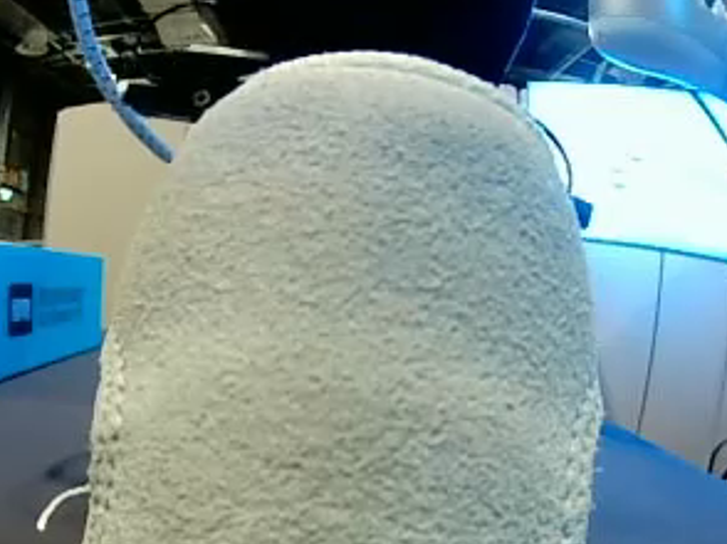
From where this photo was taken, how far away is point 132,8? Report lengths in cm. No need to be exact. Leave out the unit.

492

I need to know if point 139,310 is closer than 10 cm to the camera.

Yes.

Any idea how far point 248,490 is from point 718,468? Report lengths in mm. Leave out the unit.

2907

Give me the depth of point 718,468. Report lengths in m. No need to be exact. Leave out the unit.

2.11

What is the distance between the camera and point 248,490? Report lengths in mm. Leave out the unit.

57

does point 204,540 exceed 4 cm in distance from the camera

Yes.

